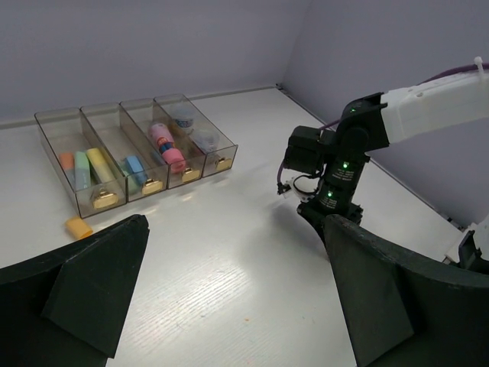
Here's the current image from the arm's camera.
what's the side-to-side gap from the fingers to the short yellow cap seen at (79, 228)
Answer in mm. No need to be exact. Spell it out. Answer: two hundred forty-five millimetres left
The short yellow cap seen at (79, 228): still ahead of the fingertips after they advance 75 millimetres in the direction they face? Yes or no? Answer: yes
